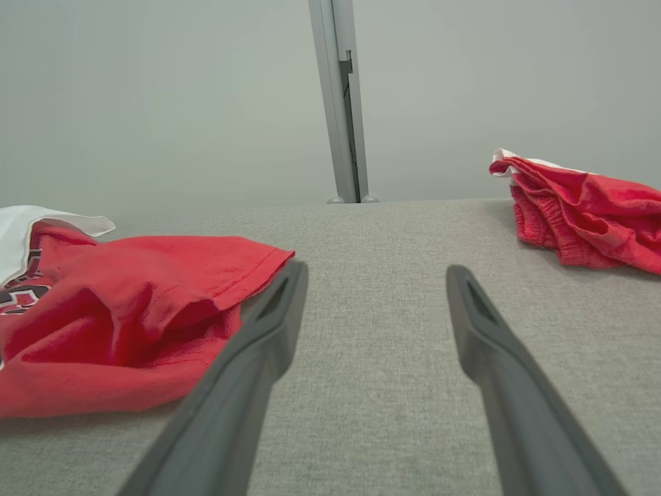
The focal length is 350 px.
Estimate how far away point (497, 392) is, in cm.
7.0
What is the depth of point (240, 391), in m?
0.07
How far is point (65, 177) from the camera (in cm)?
71.9
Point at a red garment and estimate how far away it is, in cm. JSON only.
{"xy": [605, 220], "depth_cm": 23.8}
